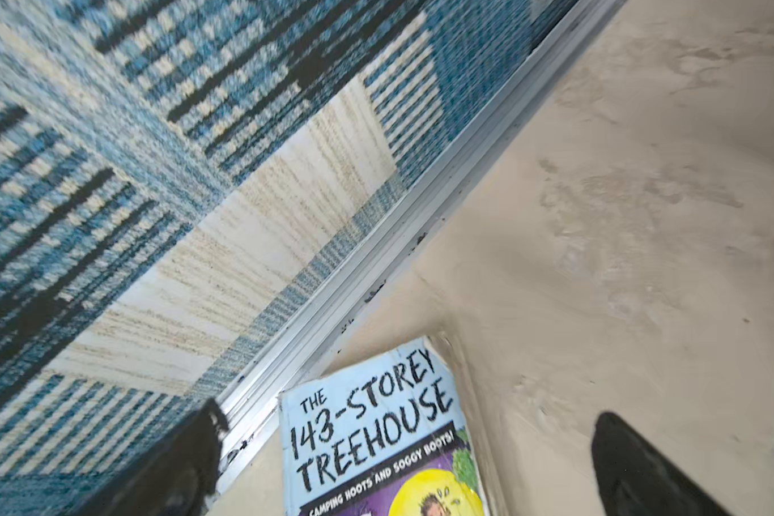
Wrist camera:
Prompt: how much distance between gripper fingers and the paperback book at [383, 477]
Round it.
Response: 6 inches

